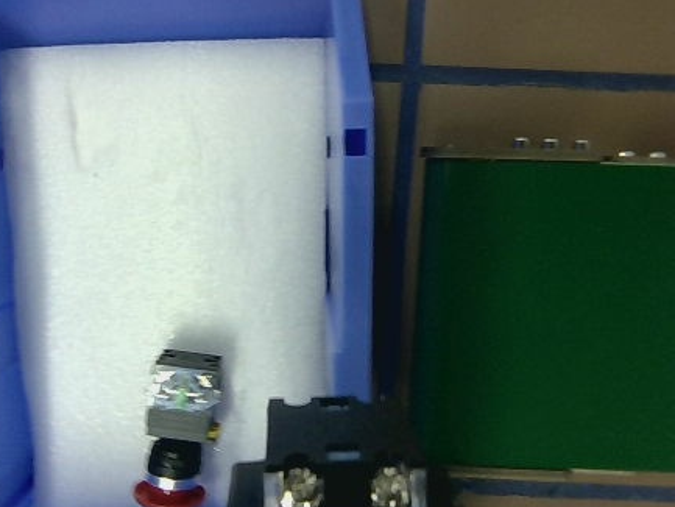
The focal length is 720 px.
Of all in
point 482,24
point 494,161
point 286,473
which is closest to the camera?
point 286,473

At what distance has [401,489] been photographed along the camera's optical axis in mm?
139

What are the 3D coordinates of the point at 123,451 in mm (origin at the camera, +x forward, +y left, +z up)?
(395, 119, -110)

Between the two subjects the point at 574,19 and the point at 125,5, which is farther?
the point at 574,19

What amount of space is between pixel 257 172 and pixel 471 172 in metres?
0.110

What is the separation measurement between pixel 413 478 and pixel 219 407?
0.904 ft

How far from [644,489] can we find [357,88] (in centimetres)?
31.9

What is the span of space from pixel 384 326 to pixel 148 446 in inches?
5.91

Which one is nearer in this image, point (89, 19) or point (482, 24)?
point (89, 19)

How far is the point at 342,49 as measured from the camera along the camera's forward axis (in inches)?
11.41

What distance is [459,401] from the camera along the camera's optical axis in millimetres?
356

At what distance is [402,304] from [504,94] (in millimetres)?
131

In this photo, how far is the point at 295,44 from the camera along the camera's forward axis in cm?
37.3

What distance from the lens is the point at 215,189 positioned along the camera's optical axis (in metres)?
0.379

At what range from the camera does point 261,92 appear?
0.374 meters

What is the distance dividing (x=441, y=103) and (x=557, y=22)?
0.076 meters

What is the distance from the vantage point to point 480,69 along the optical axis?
0.409 metres

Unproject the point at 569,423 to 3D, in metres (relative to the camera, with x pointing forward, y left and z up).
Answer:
(0.360, -0.112, -0.082)

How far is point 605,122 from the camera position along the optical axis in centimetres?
41.7

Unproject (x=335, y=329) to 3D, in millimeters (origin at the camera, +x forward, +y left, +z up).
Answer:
(312, 1, -33)

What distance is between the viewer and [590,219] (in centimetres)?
34.9

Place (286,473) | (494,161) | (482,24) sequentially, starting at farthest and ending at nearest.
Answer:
(482,24), (494,161), (286,473)
